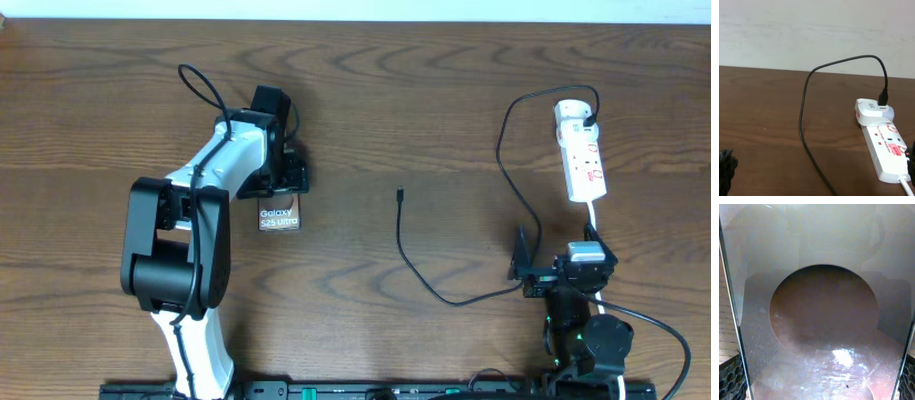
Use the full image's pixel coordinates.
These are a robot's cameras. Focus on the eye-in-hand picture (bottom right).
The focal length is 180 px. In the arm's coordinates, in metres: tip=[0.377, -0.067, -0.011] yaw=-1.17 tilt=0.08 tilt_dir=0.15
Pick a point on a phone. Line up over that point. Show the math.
Phone: pixel (829, 313)
Going straight down, the gripper lands at: (817, 364)
Error right in the picture ~ 0.006 m
Error up in the picture ~ 0.031 m
Picture right, in the arm's axes = (cos(yaw), sin(yaw)) = (cos(-1.17), sin(-1.17)) = (0.390, -0.921)
Picture up, in the arm's axes = (-sin(yaw), cos(yaw)) = (0.921, 0.390)
Move = error right * picture right + error up * picture up = 0.006 * (0.390, -0.921) + 0.031 * (0.921, 0.390) = (0.031, 0.007) m
New position = tip + move = (0.377, -0.067) + (0.031, 0.007) = (0.408, -0.060) m
Length of the move = sqrt(0.031**2 + 0.007**2) = 0.032 m
Lined up before the move (within 0.02 m)? 0.032 >= 0.02, so no
